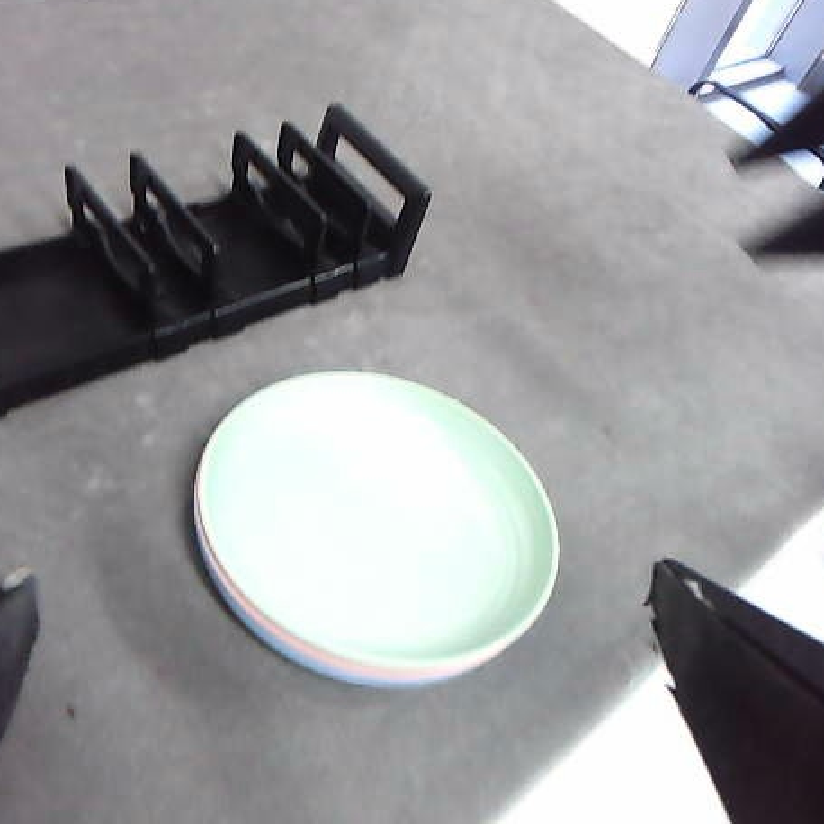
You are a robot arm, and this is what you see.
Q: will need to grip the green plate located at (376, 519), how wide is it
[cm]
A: Probably around 20.9cm.
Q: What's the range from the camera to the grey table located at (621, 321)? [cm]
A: Roughly 67.7cm from the viewpoint.
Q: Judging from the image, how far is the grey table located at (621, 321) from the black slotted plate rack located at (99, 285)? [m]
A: Roughly 0.413m in a straight line.
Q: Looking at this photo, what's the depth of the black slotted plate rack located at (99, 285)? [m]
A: Its depth is about 0.555m.
